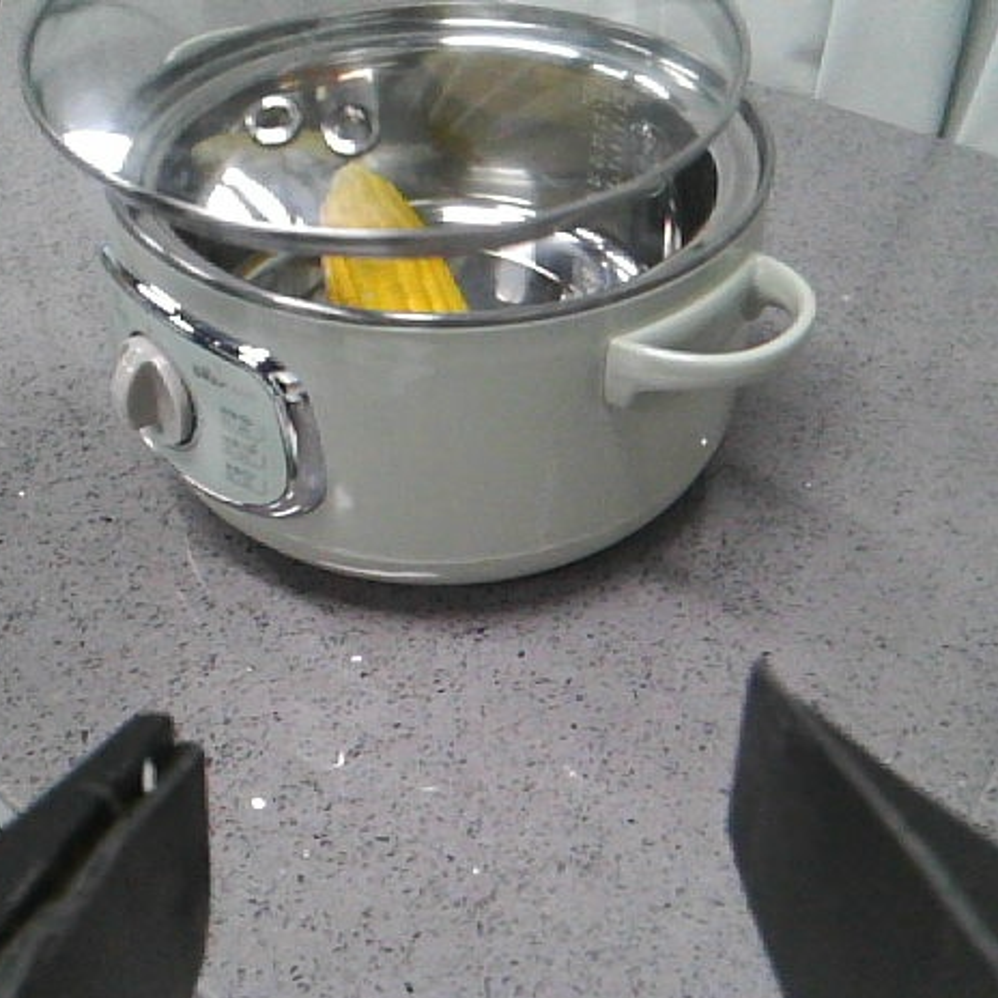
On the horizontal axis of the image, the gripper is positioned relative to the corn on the right.
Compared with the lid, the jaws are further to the left in the image.
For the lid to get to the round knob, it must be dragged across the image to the left.
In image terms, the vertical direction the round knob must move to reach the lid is up.
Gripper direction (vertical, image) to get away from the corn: down.
